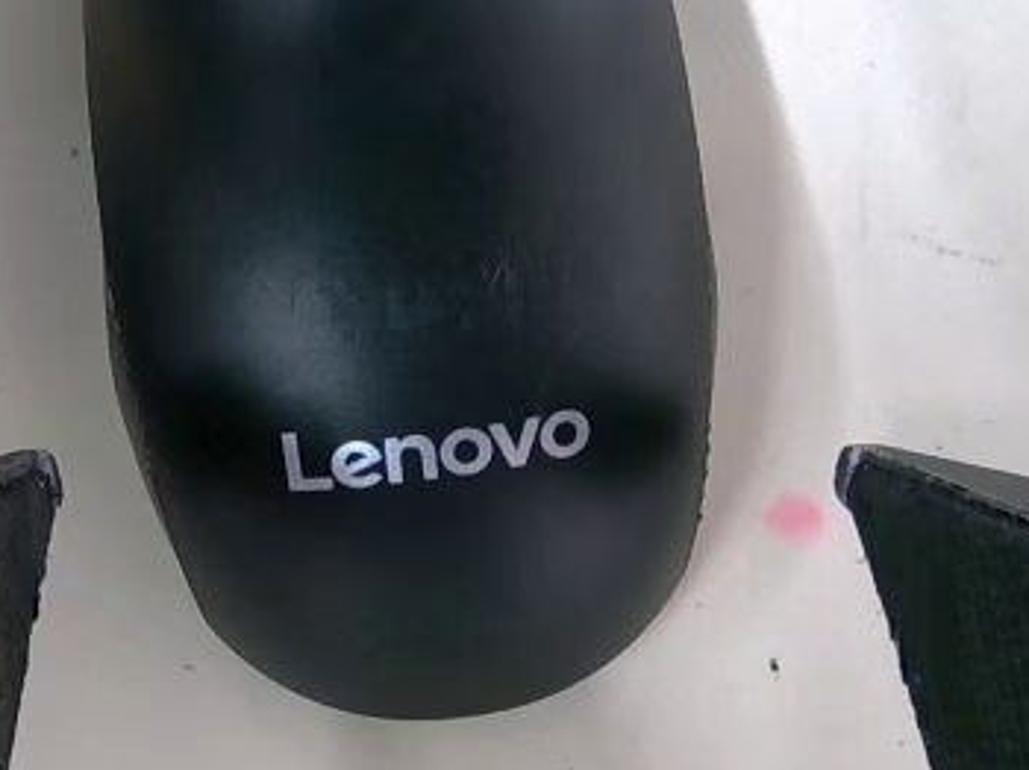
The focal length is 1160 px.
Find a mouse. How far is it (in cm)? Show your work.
Location: (413, 277)
Endpoints: (102, 235), (700, 182)
Span in pixels = √((700 − 102)² + (235 − 182)²) = 600 px
Physical span ≈ 6.0 cm
Distance from the camera = focal length × physical span ÷ span in pixels = 1160 × 6.0 ÷ 600 = 11.6 cm
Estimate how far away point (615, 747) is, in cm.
12.0
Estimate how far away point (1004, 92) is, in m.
0.131
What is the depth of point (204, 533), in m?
0.112
